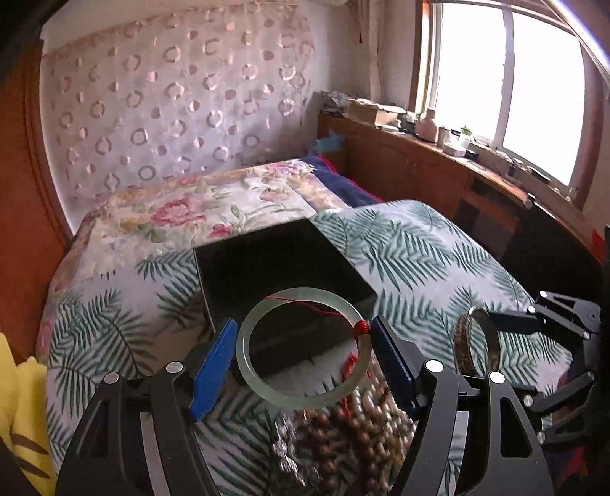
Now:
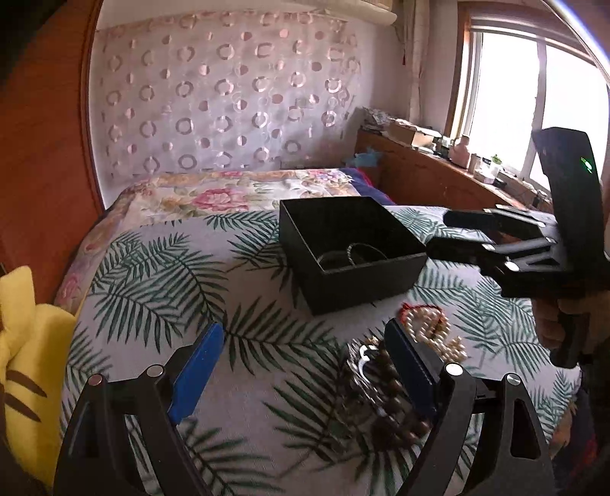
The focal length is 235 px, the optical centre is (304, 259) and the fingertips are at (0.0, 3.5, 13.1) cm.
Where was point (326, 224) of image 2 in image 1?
[254, 265]
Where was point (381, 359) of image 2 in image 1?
[313, 439]
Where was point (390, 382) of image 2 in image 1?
[323, 465]
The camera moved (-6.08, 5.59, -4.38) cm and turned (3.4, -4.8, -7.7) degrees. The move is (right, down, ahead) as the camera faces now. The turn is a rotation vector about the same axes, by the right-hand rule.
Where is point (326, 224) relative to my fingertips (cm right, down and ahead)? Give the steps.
Match in image 1: (254, 265)
Lens distortion: small
Without the rotation = (254, 265) rotated by (-3.4, 4.8, 7.7) degrees = (273, 273)
Disparity in x = 273 − 326 = -53 px
Pixels from centre = 273 − 304 = -31 px
Depth = (focal length × move right − pixels from centre × move ahead) ÷ disparity = (235 × (-6.08) − (-31) × (-4.38)) ÷ (-53) = (-1428.8 − 135.78) ÷ (-53) = -1564.58 ÷ (-53) = 29.5 cm
Right of the camera = (x − centre x) × depth ÷ focal length = (326 − 304) × 29.5 ÷ 235 = 2.8 cm
Down from the camera = (y − centre y) × depth ÷ focal length = (224 − 259) × 29.5 ÷ 235 = -4.4 cm
Offset = (right, down, depth) − fingertips = (2.8, -4.4, 29.5) − (0.0, 3.5, 13.1) = (2.8, -7.9, 16.4) cm
Is that point where the fingertips would close? no
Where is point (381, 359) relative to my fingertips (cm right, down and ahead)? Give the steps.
Match in image 1: (313, 439)
Lens distortion: too large to triangulate
Depth ≈ 16.3 cm
Right of the camera ≈ 5.9 cm
Down from the camera ≈ 7.7 cm
Offset = (right, down, depth) − fingertips = (5.9, 7.7, 16.3) − (0.0, 3.5, 13.1) = (5.9, 4.2, 3.2) cm
Is that point where the fingertips would close? no
